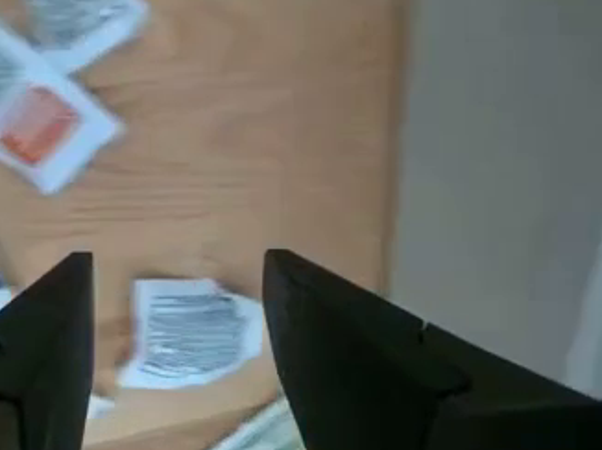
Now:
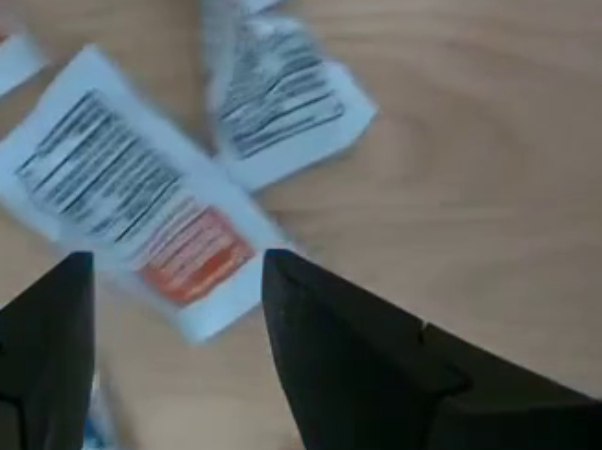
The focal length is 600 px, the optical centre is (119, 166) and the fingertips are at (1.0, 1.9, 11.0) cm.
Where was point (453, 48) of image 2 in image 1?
out of view
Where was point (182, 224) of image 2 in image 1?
[25, 101]
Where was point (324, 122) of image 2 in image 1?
[114, 20]
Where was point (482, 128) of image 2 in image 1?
[222, 17]
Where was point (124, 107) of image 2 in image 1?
out of view
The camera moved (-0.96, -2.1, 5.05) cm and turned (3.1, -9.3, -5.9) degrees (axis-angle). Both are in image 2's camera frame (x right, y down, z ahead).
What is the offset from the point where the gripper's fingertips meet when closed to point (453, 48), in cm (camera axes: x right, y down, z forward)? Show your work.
Same point in image 1: out of view, so can't triangulate
Depth by eye ≈ 10.5 cm
Right of the camera = (x - centre x) * depth / focal length = (453 - 119) * 10.5 / 600 = 5.8 cm
Down from the camera = (y - centre y) * depth / focal length = (48 - 166) * 10.5 / 600 = -2.1 cm
Offset = (right, down, depth) - fingertips = (5.8, -2.1, 10.5) - (1.0, 1.9, 11.0) = (4.8, -4.0, -0.5) cm
Would closing now pinch that exact spot? no
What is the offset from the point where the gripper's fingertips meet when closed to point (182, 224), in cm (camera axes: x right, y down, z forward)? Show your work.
Same point in image 1: (25, 101)
Lens distortion: small
Corrected for the turn = (25, 101) rotated by (-3.1, 9.3, 5.9) degrees = (129, 130)
Shift in y = 130 - 224 = -94 px
Pixels from centre = 130 - 166 = -36 px
Depth = (focal length * move down - pixels from centre * move ahead) / shift = (600 * (-2.1) - (-36) * 5.05) / (-94) = (-1260 - (-181.8)) / (-94) = -1078.2 / (-94) = 11.5 cm
Right of the camera = (x - centre x) * depth / focal length = (182 - 119) * 11.5 / 600 = 1.2 cm
Down from the camera = (y - centre y) * depth / focal length = (224 - 166) * 11.5 / 600 = 1.1 cm
Offset = (right, down, depth) - fingertips = (1.2, 1.1, 11.5) - (1.0, 1.9, 11.0) = (0.2, -0.8, 0.5) cm
Would closing now pinch that exact spot? maybe
